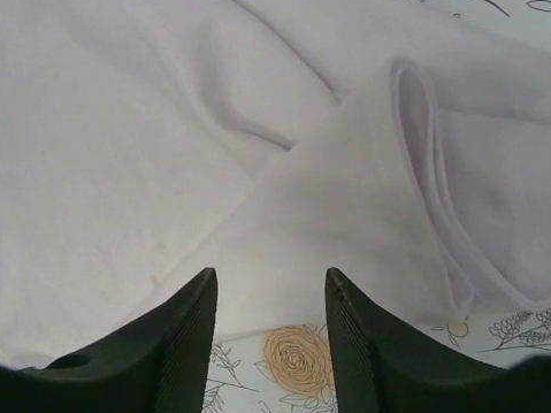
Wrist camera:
Looking at point 365,30 and point 101,405, the one further back is point 365,30.
Along the camera's viewing axis, point 30,281 is 343 millimetres out.
Point 403,25 appears at a camera distance of 181 millimetres.
Looking at point 84,242 and point 337,67, the one further back is point 84,242.
The range from the camera to point 453,203 is 186 millimetres.
distance from point 365,30 to point 30,281 is roughly 303 millimetres
